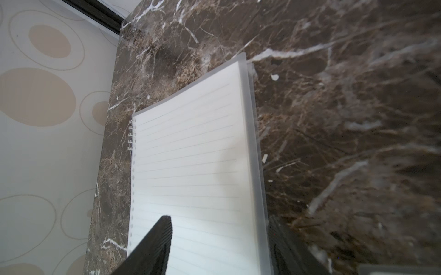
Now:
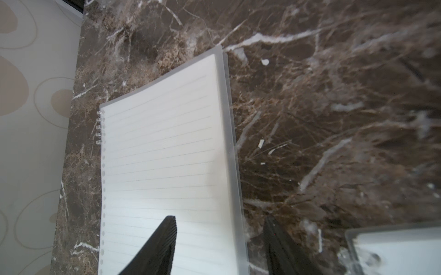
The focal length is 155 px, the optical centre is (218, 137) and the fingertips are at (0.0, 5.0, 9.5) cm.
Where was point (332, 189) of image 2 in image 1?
[344, 216]
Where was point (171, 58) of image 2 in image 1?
[188, 74]
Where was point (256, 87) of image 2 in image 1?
[265, 102]
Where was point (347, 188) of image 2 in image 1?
[362, 216]
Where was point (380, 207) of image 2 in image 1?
[403, 243]
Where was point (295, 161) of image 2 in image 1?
[304, 181]
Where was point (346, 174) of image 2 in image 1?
[360, 201]
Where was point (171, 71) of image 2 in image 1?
[192, 83]
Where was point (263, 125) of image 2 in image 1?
[272, 141]
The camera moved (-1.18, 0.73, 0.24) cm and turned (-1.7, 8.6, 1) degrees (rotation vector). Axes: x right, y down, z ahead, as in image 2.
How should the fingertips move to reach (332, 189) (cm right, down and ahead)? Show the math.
Match in image 1: (344, 216)
Lens distortion: small
With the camera's turn undone = (344, 216) rotated by (1.7, -8.6, -1) degrees = (309, 201)
Disparity in x = 309 - 332 = -23 px
Pixels from centre = 309 - 218 = 91 px
Depth = (focal length * move right - pixels from centre * move ahead) / disparity = (155 * (-1.18) - 91 * 0.24) / (-23) = (-182.9 - 21.84) / (-23) = -204.74 / (-23) = 8.9 cm
Right of the camera = (x - centre x) * depth / focal length = (332 - 218) * 8.9 / 155 = 6.5 cm
Down from the camera = (y - centre y) * depth / focal length = (189 - 137) * 8.9 / 155 = 3.0 cm
Offset = (right, down, depth) - fingertips = (6.5, 3.0, 8.9) - (0.0, 5.0, 9.5) = (6.5, -2.0, -0.6) cm
Is that point where the fingertips would close? no
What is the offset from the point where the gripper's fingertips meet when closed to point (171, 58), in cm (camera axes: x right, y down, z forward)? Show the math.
Match in image 1: (188, 74)
Lens distortion: small
With the camera's turn undone = (188, 74) rotated by (1.7, -8.6, -1) degrees = (161, 67)
Disparity in x = 161 - 171 = -10 px
Pixels from centre = 161 - 218 = -57 px
Depth = (focal length * move right - pixels from centre * move ahead) / disparity = (155 * (-1.18) - (-57) * 0.24) / (-10) = (-182.9 - (-13.68)) / (-10) = -169.22 / (-10) = 16.9 cm
Right of the camera ~ -5.1 cm
Down from the camera ~ -8.1 cm
Offset = (right, down, depth) - fingertips = (-5.1, -8.1, 16.9) - (0.0, 5.0, 9.5) = (-5.1, -13.1, 7.4) cm
Is that point where the fingertips would close? no
